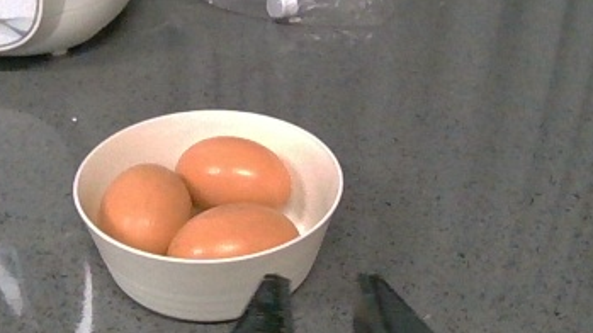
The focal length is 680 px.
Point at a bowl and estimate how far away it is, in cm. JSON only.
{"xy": [184, 289], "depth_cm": 26.8}
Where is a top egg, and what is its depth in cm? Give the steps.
Pixel: (225, 167)
Edge pixels: (177, 172), (288, 172)
Apparent size = 288 − 177 = 111 px
True size ≈ 5.4 cm
Distance from the camera = focal length × true size / apparent size = 680 × 5.4 / 111 = 33.1 cm
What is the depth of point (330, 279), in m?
0.314
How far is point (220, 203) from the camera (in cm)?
32.2
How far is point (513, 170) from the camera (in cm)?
39.4
